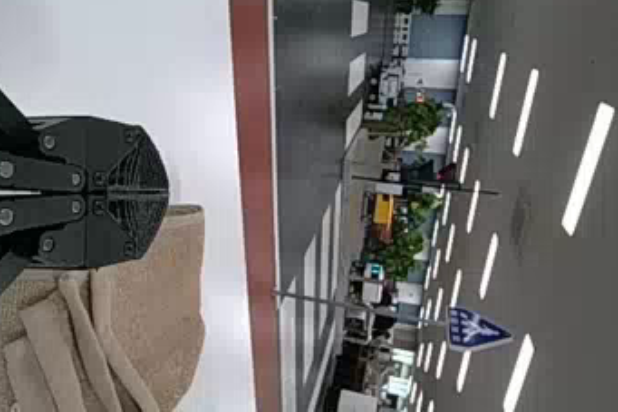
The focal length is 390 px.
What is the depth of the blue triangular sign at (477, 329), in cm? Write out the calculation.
Physical size ~ 46.7 cm
Opposite edges: (446, 329), (504, 329)
Size in pixels = 504 - 446 = 58 px
Depth = focal length * physical size / size in pixels = 390 * 46.7 / 58 = 314.0 cm
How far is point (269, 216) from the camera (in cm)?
350.3
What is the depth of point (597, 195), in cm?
342.0
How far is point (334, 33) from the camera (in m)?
5.04
